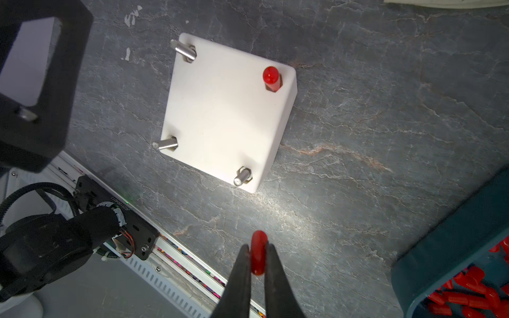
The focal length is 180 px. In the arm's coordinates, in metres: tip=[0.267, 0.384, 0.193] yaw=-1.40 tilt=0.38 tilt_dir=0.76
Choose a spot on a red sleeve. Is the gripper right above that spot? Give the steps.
Red sleeve: at (259, 255)
Spot straight below the gripper: (256, 256)
Error right in the picture ≈ 0.003 m
Error up in the picture ≈ 0.005 m
Picture right, in the arm's axes = (cos(yaw), sin(yaw)) = (cos(-1.40), sin(-1.40)) = (0.170, -0.985)
Picture up, in the arm's axes = (-sin(yaw), cos(yaw)) = (0.985, 0.170)
Move = error right × picture right + error up × picture up = 0.003 × (0.170, -0.985) + 0.005 × (0.985, 0.170) = (0.005, -0.002) m
Target = tip + move = (0.267, 0.384) + (0.005, -0.002) = (0.272, 0.382) m
Length of the move = √(0.005² + (-0.002)²) = 0.005 m
Lined up (within 0.02 m)? 0.005 < 0.02, so yes
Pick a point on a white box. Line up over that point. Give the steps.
White box: at (225, 115)
Spot straight below the gripper: (256, 256)
Error right in the picture ≈ -0.044 m
Error up in the picture ≈ 0.074 m
Picture right, in the arm's axes = (cos(yaw), sin(yaw)) = (cos(-1.40), sin(-1.40)) = (0.170, -0.985)
Picture up, in the arm's axes = (-sin(yaw), cos(yaw)) = (0.985, 0.170)
Move = error right × picture right + error up × picture up = -0.044 × (0.170, -0.985) + 0.074 × (0.985, 0.170) = (0.065, 0.056) m
Target = tip + move = (0.267, 0.384) + (0.065, 0.056) = (0.332, 0.440) m
Length of the move = √(0.065² + 0.056²) = 0.086 m
Lined up before moving (within 0.02 m)? 0.086 ≥ 0.02, so no
